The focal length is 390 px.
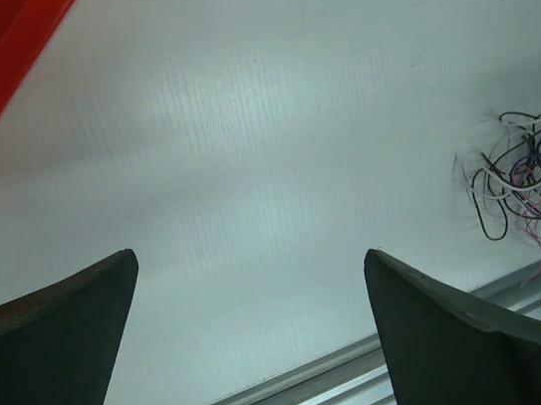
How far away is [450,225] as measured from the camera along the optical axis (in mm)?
362

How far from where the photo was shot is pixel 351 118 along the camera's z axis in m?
0.30

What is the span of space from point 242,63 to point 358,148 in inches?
4.35

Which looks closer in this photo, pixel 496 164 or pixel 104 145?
pixel 104 145

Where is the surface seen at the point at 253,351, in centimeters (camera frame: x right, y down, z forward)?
(-1.4, 12.3, 31.8)

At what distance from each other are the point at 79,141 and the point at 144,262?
90 mm

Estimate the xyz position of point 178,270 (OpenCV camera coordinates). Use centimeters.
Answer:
(-6.6, 4.9, 27.7)

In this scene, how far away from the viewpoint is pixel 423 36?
1.003ft

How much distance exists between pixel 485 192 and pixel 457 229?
0.140 ft

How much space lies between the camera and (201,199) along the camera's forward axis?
0.27m

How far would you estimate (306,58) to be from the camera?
275mm

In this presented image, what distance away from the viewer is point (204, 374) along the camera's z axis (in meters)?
0.31

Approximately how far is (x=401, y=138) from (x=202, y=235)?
6.89 inches

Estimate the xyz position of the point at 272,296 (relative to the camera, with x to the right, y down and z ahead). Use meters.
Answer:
(0.001, 0.075, 0.311)

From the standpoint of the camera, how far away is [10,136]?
22.1cm

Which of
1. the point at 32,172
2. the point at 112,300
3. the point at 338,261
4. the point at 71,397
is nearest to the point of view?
the point at 71,397

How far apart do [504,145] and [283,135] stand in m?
0.22

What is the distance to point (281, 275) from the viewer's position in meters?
0.31

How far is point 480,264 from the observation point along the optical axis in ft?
1.28

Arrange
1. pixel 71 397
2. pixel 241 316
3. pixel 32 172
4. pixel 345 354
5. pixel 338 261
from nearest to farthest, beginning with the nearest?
pixel 71 397, pixel 32 172, pixel 241 316, pixel 338 261, pixel 345 354

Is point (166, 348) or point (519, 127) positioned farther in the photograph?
point (519, 127)

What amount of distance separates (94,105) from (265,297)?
185 millimetres

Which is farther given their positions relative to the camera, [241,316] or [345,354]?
[345,354]
